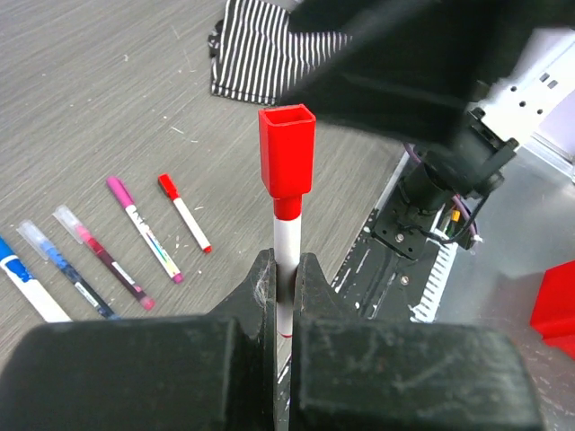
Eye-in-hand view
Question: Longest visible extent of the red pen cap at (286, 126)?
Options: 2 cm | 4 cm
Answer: 4 cm

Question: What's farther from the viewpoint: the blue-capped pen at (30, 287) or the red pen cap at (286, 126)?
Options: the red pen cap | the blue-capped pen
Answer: the blue-capped pen

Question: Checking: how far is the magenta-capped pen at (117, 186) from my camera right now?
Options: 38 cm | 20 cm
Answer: 38 cm

